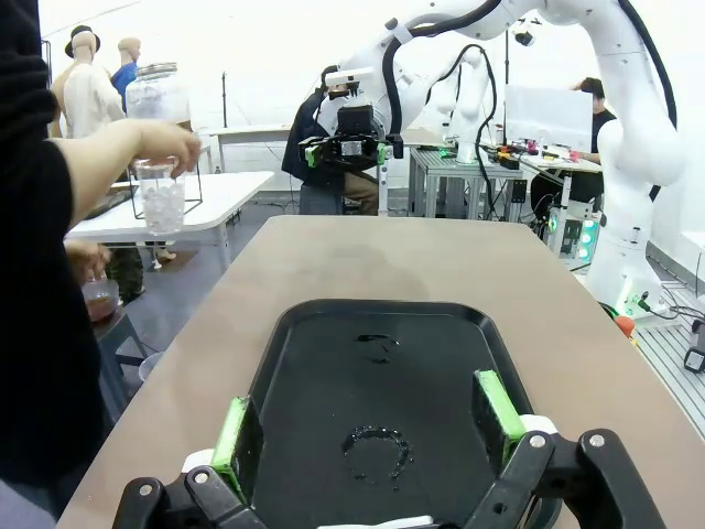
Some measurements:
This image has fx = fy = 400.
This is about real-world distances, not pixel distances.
The point at [506, 256] and the point at [214, 67] sit about 396.6 centimeters from each other.
Between the point at [214, 67] and the point at [315, 284], the one closer to the camera is the point at [315, 284].
The depth of the point at [285, 477] is 29.1 centimeters.
The range from the camera to the point at [186, 38] is 329.8 centimeters.
For the point at [283, 440] versus the point at [544, 60], closer to the camera is the point at [283, 440].
The point at [506, 256] is at a depth of 69.8 centimeters.
The distance from the point at [544, 60] to the point at [315, 284] is 392.2 centimeters.
